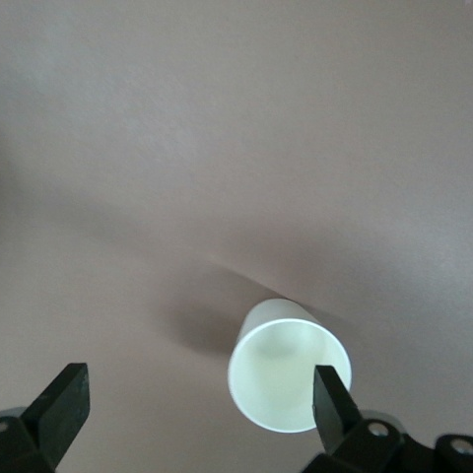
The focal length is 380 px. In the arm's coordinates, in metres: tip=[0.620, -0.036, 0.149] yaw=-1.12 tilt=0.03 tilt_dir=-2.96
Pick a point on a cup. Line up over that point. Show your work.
Cup: at (282, 344)
Spot straight below the gripper: (214, 294)
Gap right in the image ≈ 0.056 m
Gap up in the image ≈ -0.041 m
Image right, in the arm's axes = (cos(yaw), sin(yaw)) = (cos(-1.12), sin(-1.12)) = (0.436, -0.900)
Image up, in the arm's axes = (-sin(yaw), cos(yaw)) = (0.900, 0.436)
Move = gap right × image right + gap up × image up = 0.056 × (0.436, -0.900) + (-0.041) × (0.900, 0.436) = (-0.012, -0.068) m
New position = tip + move = (0.620, -0.036) + (-0.012, -0.068) = (0.608, -0.104) m
Distance to move = √((-0.012)² + (-0.068)²) = 0.069 m
Lined up already (within 0.02 m)? 0.069 ≥ 0.02, so no
